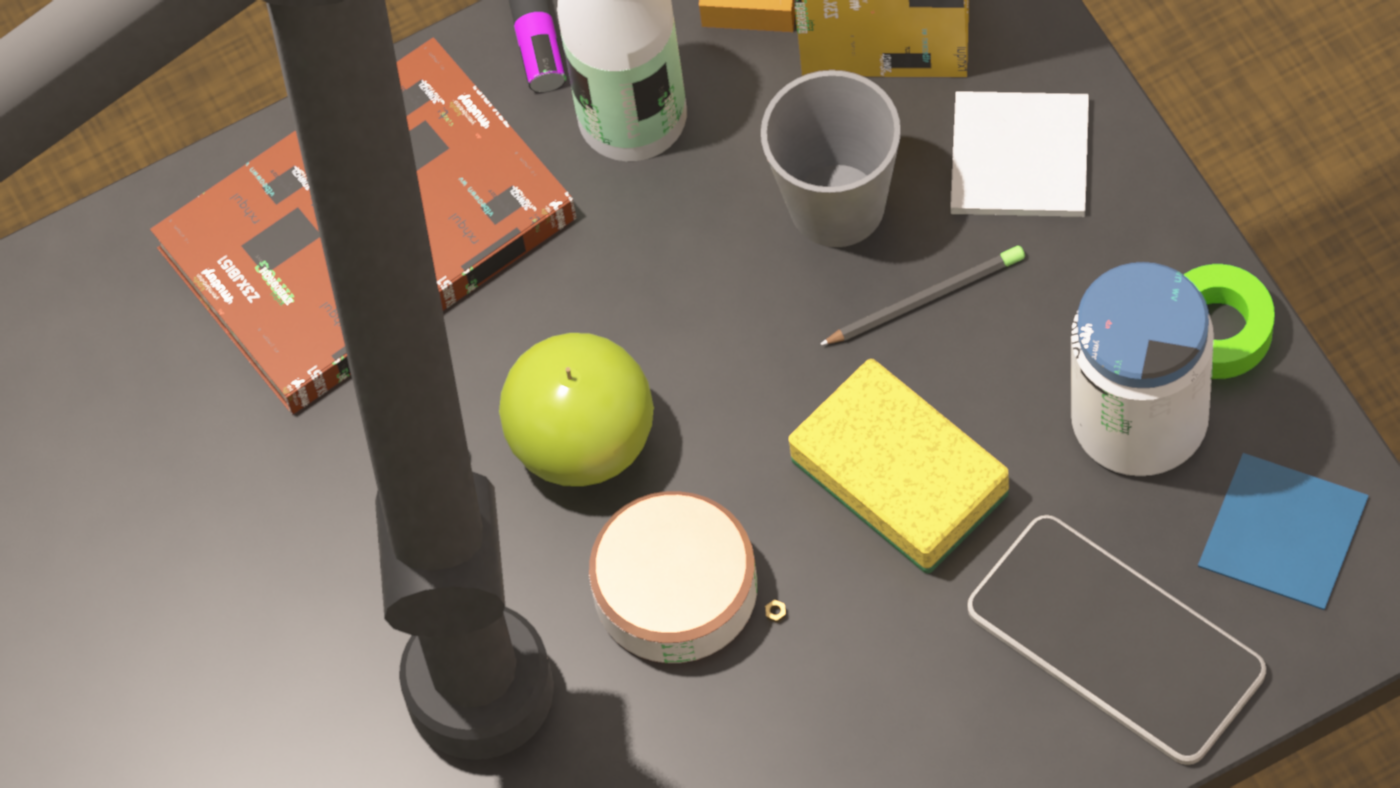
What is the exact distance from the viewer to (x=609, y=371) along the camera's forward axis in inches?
95.58

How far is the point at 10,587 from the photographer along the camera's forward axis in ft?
8.116

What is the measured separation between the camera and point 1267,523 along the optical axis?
7.997 ft

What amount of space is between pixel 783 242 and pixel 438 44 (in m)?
0.222

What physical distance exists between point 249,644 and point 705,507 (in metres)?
0.249

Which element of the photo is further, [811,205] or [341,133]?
[811,205]

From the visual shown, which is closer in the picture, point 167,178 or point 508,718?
point 508,718

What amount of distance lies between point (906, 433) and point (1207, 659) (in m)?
0.195

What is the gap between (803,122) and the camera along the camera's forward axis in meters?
2.508

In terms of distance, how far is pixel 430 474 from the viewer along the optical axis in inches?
84.38

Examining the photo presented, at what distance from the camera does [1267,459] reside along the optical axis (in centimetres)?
245.6

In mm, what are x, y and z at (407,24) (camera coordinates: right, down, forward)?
(-223, -282, 3595)

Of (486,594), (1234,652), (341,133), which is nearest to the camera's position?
(341,133)

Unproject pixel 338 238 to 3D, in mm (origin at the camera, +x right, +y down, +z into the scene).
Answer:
(-149, -64, 1944)

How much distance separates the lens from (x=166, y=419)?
251.1cm

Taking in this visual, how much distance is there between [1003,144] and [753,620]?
1.001 feet

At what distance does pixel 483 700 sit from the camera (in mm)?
2382
